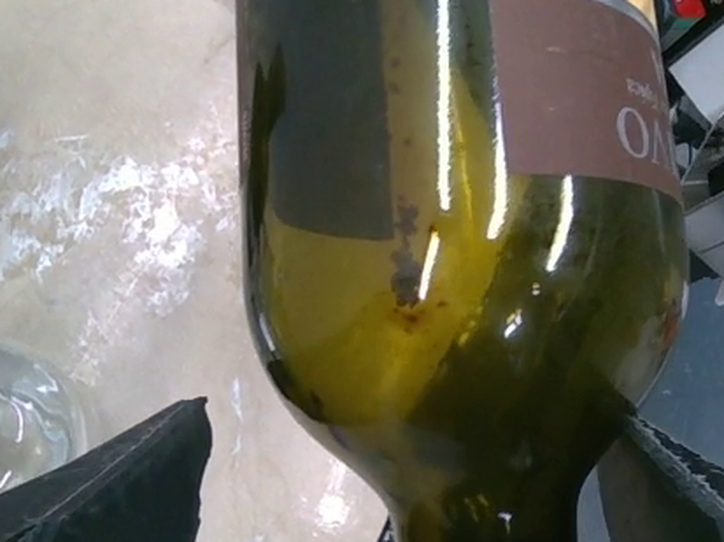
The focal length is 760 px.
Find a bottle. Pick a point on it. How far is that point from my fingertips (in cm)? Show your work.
Where the fingertips would meet: at (400, 415), depth ≈ 14.8 cm
Bottle: at (468, 249), depth ≈ 9.6 cm
Forward = object depth − fingertip depth = 9.6 − 14.8 = -5.2 cm
Right of the fingertips ≈ 1.1 cm
Down from the fingertips ≈ -2.9 cm
Distance = √(forward² + right² + down²) = √((-5.2)² + 1.1² + (-2.9)²) = 6.1 cm
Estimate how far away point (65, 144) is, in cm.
45.3
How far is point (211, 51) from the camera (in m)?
0.496
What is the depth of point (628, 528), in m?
0.123
